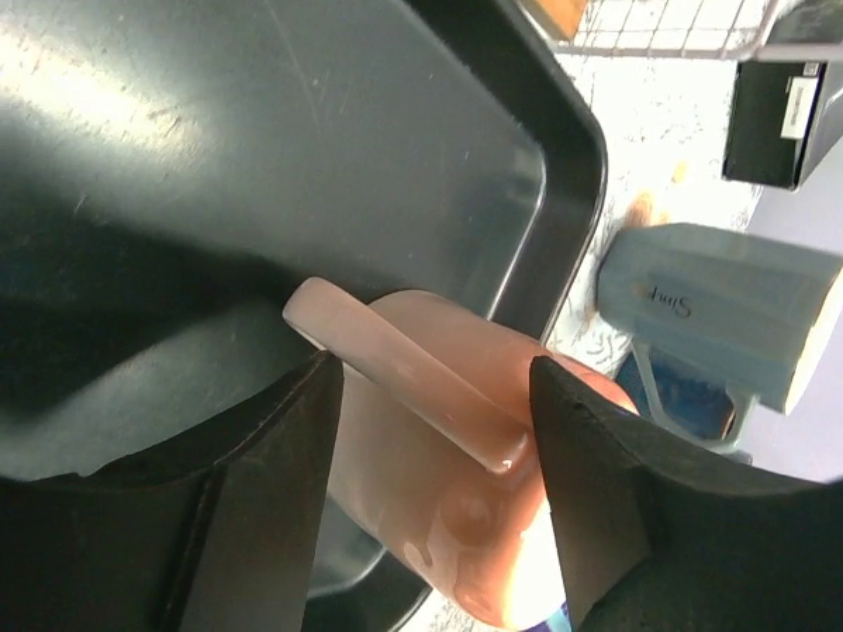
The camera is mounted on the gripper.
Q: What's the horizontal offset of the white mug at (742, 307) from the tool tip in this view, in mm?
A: right by 144 millimetres
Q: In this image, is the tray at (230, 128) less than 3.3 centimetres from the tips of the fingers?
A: no
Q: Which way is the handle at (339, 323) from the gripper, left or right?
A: left
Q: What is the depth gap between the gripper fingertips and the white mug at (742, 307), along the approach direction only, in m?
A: 0.082 metres
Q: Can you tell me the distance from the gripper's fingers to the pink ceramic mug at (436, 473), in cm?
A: 2.8 centimetres
